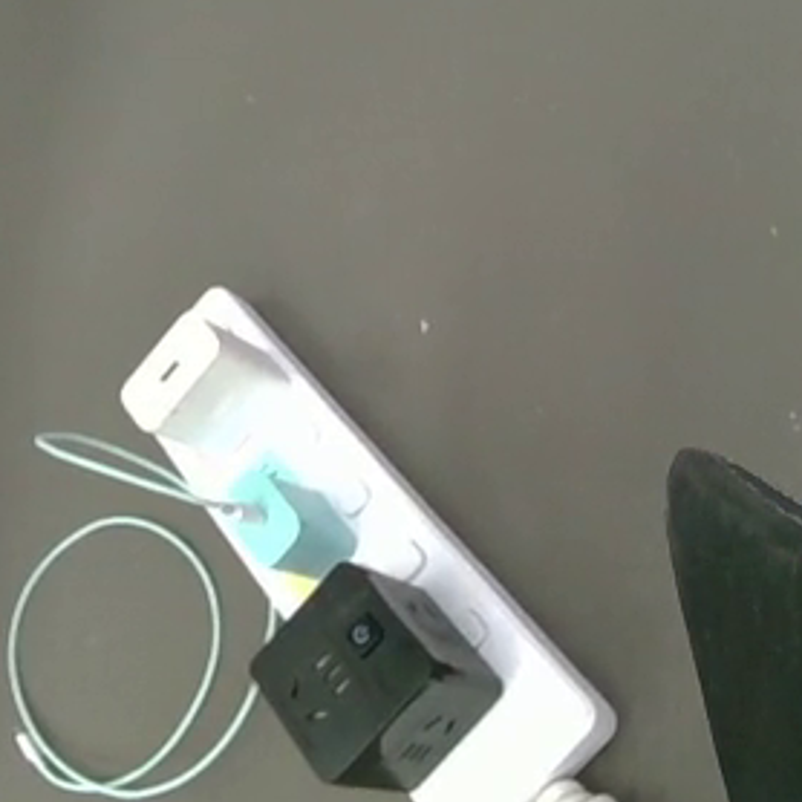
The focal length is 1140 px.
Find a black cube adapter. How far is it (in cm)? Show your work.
Location: (376, 685)
Opposite edges: (299, 612), (443, 756)
Apparent size = √((443 − 299)² + (756 − 612)²) = 204 px
Real size ≈ 7.8 cm
Depth = focal length × real size / apparent size = 1140 × 7.8 / 204 = 43.6 cm
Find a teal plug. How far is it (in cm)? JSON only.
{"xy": [287, 526], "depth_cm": 46.9}
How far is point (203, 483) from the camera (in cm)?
55.5
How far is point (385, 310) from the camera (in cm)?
57.8
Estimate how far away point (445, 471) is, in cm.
52.3
